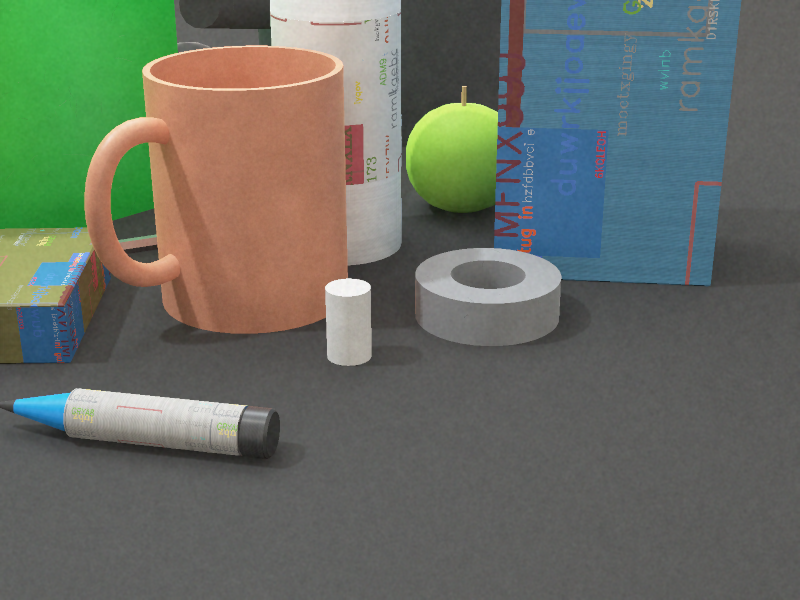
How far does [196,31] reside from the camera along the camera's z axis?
1.094 m

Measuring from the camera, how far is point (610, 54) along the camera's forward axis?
51.7 cm

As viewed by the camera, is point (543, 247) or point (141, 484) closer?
point (141, 484)

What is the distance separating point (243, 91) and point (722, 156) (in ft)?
0.689

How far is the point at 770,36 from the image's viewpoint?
3.500 ft

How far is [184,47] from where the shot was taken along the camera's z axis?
0.767 metres

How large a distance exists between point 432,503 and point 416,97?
1.323ft

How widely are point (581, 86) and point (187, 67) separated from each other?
172mm

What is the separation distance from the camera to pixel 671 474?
40.7 centimetres

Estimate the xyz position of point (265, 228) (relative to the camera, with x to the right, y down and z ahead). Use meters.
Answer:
(-0.054, -0.029, 0.492)

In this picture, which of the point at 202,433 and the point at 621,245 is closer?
the point at 202,433

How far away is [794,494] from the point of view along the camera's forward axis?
1.299 ft

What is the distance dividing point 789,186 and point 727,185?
3.4 centimetres

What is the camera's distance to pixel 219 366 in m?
0.482

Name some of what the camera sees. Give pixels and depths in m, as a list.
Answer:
- cap [348, 322]: 0.474 m
- mug [235, 186]: 0.483 m

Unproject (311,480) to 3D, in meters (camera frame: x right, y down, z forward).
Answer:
(-0.029, 0.060, 0.404)

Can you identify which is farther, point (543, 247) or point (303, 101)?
point (543, 247)

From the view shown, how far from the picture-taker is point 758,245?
0.602 metres
